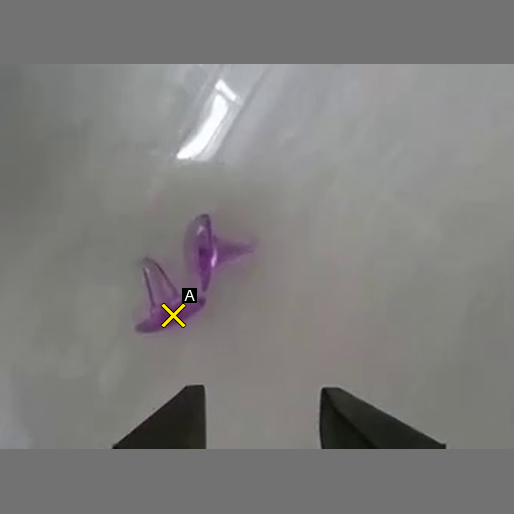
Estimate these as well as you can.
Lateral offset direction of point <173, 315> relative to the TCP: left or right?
left
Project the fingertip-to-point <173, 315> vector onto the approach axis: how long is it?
2.6 inches
